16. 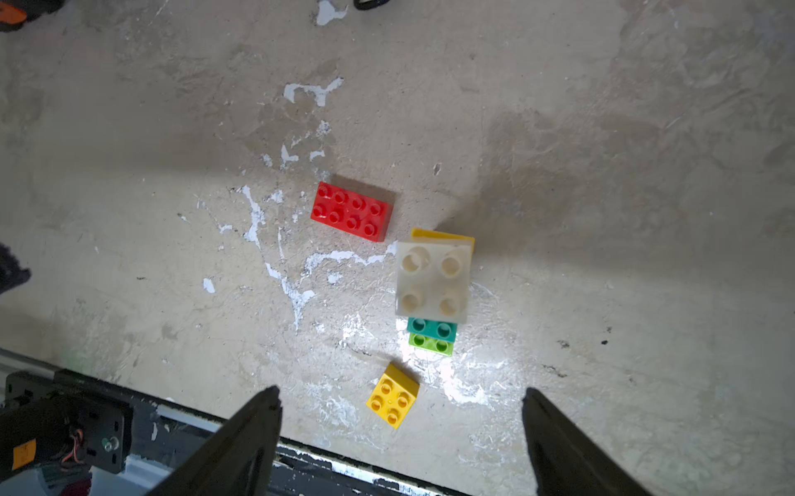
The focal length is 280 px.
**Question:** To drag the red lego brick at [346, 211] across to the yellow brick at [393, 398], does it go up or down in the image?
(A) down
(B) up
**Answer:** A

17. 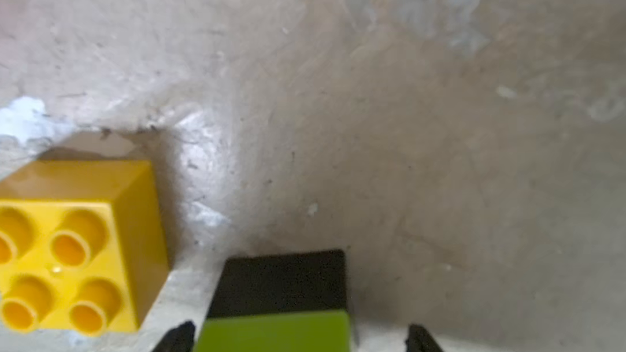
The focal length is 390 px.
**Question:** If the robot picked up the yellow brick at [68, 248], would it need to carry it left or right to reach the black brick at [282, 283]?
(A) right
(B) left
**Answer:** A

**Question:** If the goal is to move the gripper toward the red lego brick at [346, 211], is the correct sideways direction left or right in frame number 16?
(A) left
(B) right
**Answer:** A

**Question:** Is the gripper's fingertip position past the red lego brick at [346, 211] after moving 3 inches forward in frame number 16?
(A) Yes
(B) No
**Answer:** B

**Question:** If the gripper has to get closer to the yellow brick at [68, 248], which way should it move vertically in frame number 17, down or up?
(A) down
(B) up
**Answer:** B

